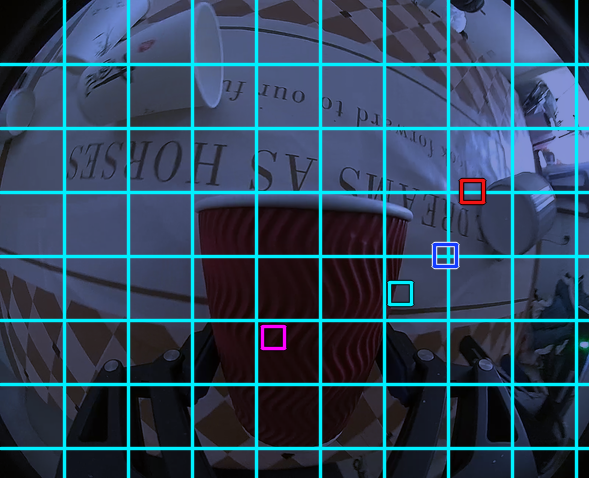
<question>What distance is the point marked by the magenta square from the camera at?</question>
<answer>It's 6 cm away.</answer>
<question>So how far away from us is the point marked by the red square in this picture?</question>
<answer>19 cm or so.</answer>
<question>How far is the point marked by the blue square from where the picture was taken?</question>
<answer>The point marked by the blue square sits about 17 cm away.</answer>
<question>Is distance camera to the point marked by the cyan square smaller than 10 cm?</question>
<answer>No.</answer>
